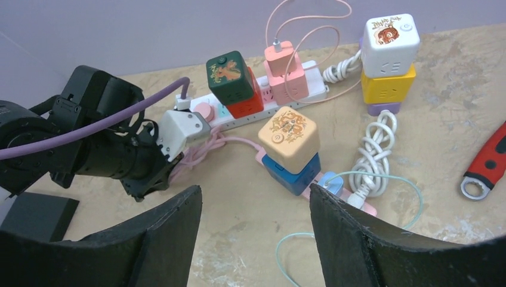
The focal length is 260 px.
In this image, the blue block near x=296, y=182 sits on the gripper's right.
Counting only the direction the gripper points, the blue block near x=296, y=182 is ahead of the jaw tips by 12.0 centimeters.
